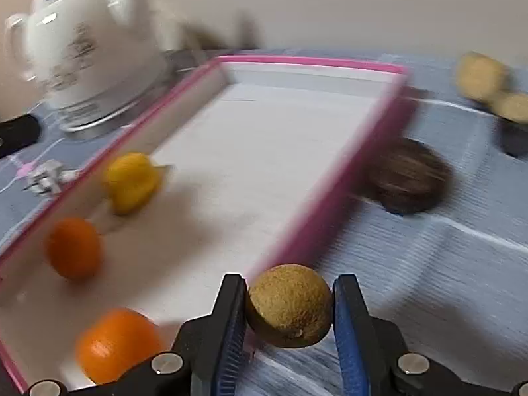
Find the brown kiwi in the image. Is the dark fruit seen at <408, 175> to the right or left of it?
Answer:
right
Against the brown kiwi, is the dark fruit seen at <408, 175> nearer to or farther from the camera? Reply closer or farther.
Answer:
farther
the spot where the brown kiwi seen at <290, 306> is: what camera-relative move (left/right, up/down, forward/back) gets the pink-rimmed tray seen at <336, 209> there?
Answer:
0.025m left, 0.018m down, 0.108m back
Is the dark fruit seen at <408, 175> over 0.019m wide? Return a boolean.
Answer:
true
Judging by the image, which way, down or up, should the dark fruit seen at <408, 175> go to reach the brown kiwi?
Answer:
down
